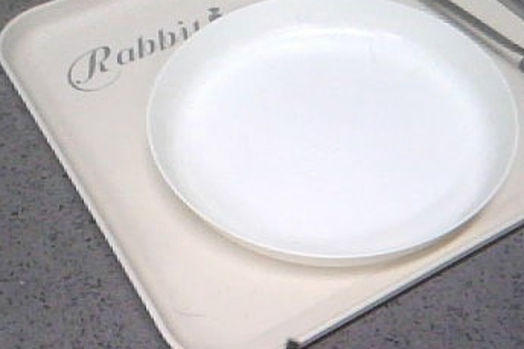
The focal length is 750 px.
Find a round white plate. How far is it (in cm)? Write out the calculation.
Pixel: (331, 128)
Endpoints: (148, 129), (517, 129)
Apparent size = 517 - 148 = 369 px
Physical size: about 18.1 cm
Depth = focal length * physical size / apparent size = 750 * 18.1 / 369 = 36.8 cm
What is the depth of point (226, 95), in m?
0.401
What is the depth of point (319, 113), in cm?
39.3
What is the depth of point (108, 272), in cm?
34.3
